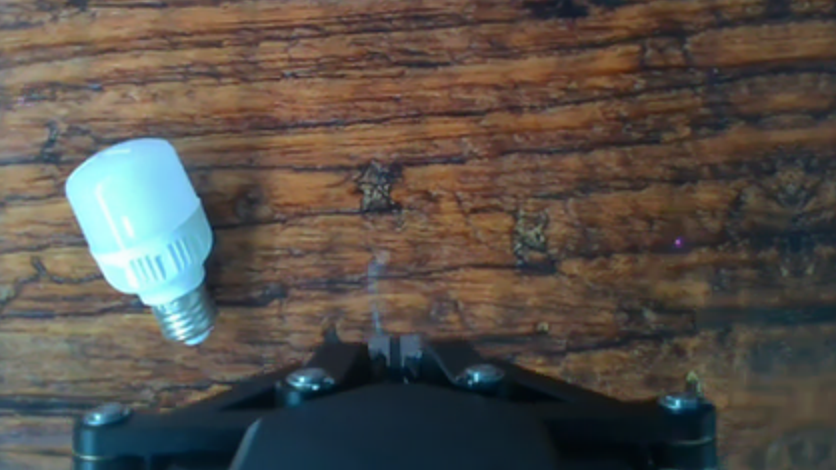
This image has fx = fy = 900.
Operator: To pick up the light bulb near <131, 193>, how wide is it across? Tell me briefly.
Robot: The estimated width of the light bulb near <131, 193> is 4.7 cm.
